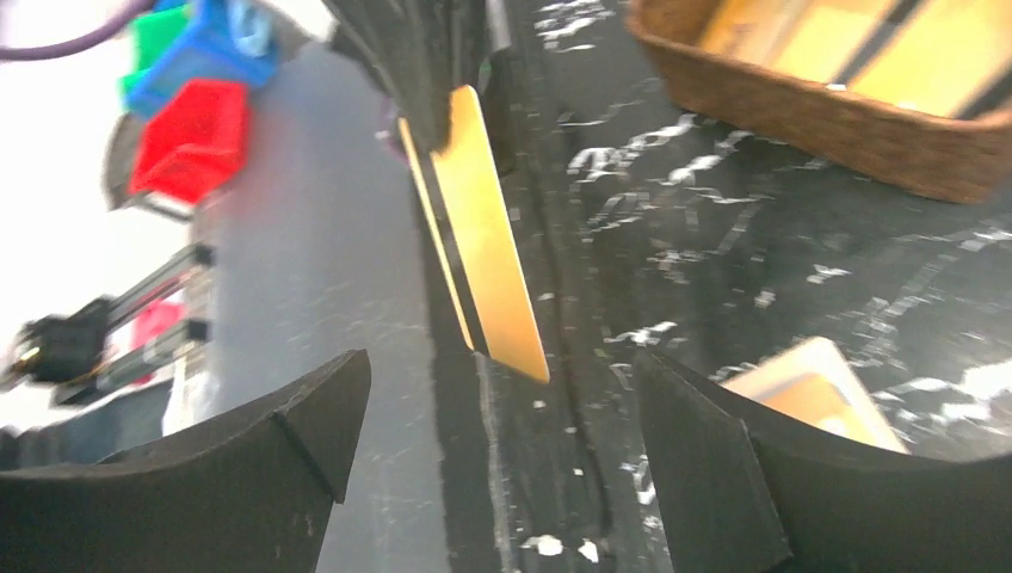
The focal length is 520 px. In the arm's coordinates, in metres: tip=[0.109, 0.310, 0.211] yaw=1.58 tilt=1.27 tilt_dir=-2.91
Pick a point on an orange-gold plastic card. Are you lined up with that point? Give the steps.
Orange-gold plastic card: pixel (455, 173)
Going straight down, the gripper lands at: (498, 358)
Offset right in the picture ~ 0.004 m
Offset up in the picture ~ 0.048 m
Picture right, in the arm's axes = (cos(yaw), sin(yaw)) = (cos(1.58), sin(1.58)) = (-0.009, 1.000)
Picture up, in the arm's axes = (-sin(yaw), cos(yaw)) = (-1.000, -0.009)
Move = offset right * picture right + offset up * picture up = 0.004 * (-0.009, 1.000) + 0.048 * (-1.000, -0.009) = (-0.048, 0.004) m
Target = tip + move = (0.109, 0.310) + (-0.048, 0.004) = (0.061, 0.314) m
Length of the move = sqrt((-0.048)**2 + 0.004**2) = 0.048 m
Lined up (within 0.02 m)? 0.048 >= 0.02, so no
